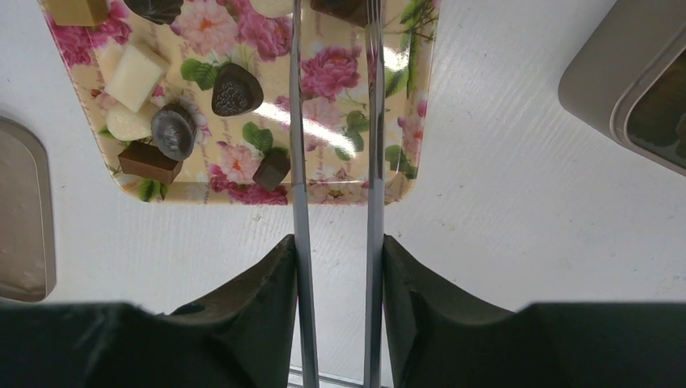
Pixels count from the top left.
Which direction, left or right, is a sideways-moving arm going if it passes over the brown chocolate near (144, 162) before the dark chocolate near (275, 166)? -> right
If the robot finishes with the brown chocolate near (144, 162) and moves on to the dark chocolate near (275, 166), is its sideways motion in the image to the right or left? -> right
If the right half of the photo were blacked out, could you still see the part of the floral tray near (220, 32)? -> yes
